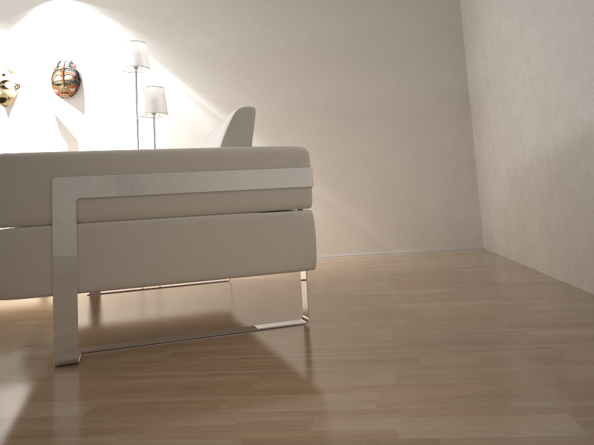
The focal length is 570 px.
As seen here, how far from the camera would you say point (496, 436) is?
0.95 metres

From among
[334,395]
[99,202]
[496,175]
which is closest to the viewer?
[334,395]

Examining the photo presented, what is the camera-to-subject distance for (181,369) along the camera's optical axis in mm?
1495

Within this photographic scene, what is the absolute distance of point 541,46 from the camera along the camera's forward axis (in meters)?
2.39

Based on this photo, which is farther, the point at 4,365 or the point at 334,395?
the point at 4,365

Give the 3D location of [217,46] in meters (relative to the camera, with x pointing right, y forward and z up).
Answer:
(-0.65, 4.57, 1.44)

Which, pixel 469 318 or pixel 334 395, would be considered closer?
pixel 334 395

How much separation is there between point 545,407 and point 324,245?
3.45 metres

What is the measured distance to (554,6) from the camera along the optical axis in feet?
7.06

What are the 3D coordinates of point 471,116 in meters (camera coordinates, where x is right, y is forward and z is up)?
(1.33, 4.29, 0.81)

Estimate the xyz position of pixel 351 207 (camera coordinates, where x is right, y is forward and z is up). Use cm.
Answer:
(42, 446, 12)

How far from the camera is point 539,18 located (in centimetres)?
236

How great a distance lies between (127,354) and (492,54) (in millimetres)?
2712

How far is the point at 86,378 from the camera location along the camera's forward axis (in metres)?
1.47

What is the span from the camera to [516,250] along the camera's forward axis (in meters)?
3.28

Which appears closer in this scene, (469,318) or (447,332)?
(447,332)

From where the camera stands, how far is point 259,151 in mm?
1761

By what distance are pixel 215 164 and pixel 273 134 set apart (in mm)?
2854

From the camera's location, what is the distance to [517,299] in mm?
2134

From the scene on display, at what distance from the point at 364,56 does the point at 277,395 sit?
3621 mm

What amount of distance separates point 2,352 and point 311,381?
1065 mm

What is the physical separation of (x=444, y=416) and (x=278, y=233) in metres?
0.84

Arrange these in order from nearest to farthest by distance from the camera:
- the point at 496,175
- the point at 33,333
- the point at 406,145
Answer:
the point at 33,333 → the point at 496,175 → the point at 406,145
